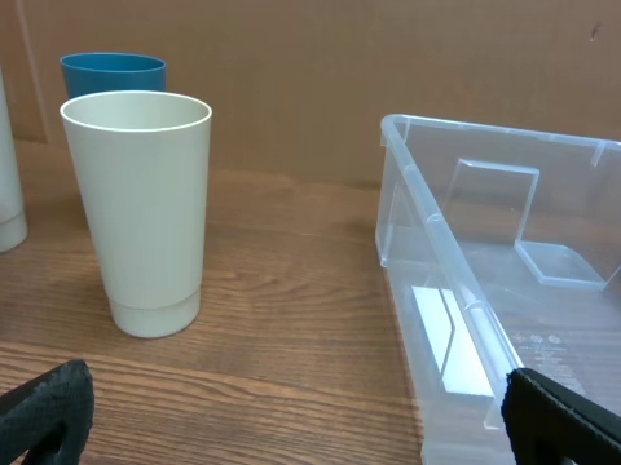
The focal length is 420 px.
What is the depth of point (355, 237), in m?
0.49
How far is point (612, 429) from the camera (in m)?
0.07
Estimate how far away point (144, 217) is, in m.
0.26
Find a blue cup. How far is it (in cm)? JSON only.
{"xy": [95, 76], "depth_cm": 34.4}
